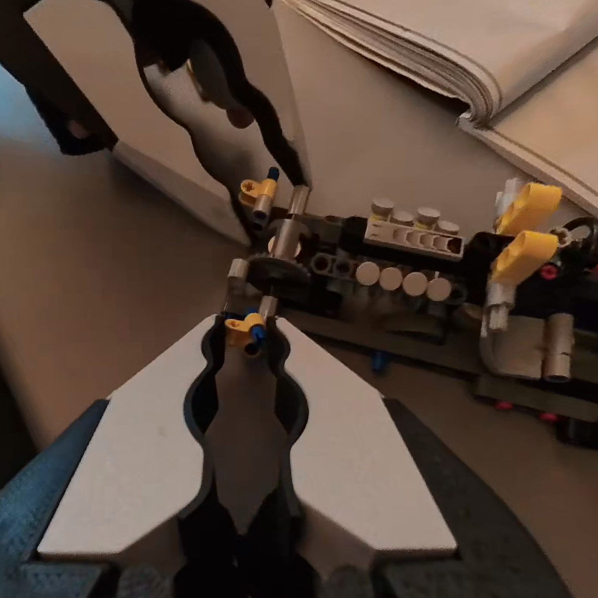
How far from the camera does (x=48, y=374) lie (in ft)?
0.502

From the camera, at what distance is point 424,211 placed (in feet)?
0.501

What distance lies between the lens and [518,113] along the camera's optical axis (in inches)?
9.45

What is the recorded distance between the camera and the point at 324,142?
0.227 m

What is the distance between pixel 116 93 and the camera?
143 mm

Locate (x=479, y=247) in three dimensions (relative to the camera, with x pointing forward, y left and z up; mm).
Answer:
(141, -56, 14)

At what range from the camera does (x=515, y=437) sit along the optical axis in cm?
16.0

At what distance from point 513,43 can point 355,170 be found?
0.097m

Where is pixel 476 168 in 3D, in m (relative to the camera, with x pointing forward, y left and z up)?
(0.226, -0.085, 0.061)

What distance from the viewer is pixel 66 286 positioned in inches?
6.84

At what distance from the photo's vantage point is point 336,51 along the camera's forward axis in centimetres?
26.2

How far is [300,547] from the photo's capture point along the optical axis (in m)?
0.067

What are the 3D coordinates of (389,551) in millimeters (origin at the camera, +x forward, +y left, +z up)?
(60, -14, -40)
